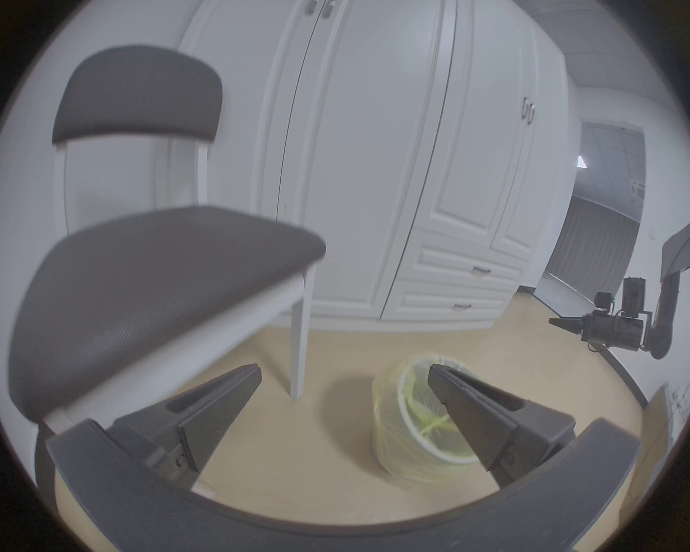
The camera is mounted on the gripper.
For this photo, is the point at (199, 318) or the point at (419, 111) closer to the camera?
point at (199, 318)
In terms of distance from the camera, does the point at (392, 160) exceed the point at (439, 197)? Write 1 for yes and 0 for no.
0
Can you see whether the point at (251, 224) or the point at (206, 162) is farther from the camera?
point at (206, 162)
What's the distance from my viewpoint to the point at (401, 399), in millimetres? Number only.
269
